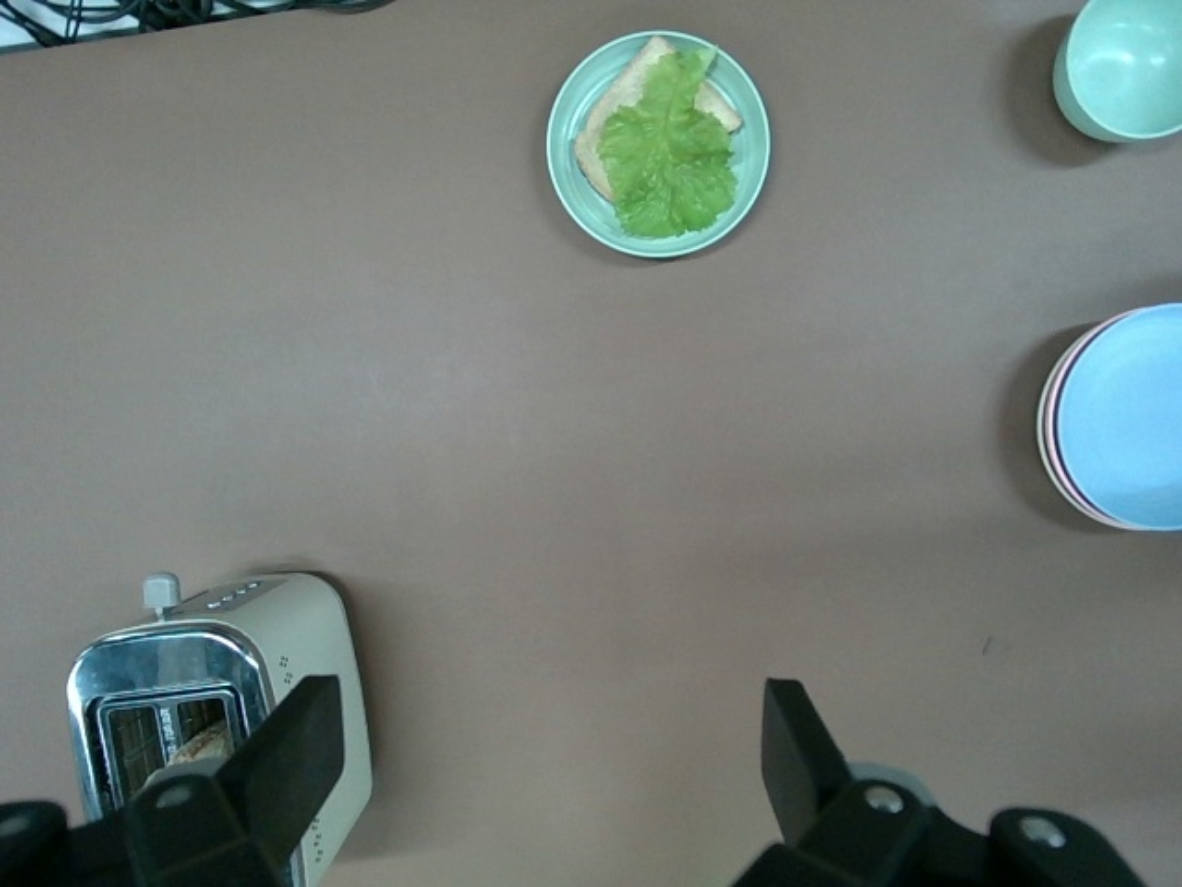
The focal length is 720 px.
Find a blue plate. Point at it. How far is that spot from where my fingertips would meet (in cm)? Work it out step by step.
Where the fingertips would meet: pixel (551, 722), depth ~ 16.4 cm
Blue plate: pixel (1131, 416), depth ~ 65.2 cm
Forward = object depth - fingertip depth = 65.2 - 16.4 = 48.8 cm
Right of the fingertips ~ 50.2 cm
Down from the fingertips ~ -9.4 cm
Total distance = sqrt(forward**2 + right**2 + down**2) = sqrt(48.8**2 + 50.2**2 + (-9.4)**2) = 70.6 cm
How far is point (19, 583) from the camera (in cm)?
69.8
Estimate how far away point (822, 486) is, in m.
0.678
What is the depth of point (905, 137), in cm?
65.8
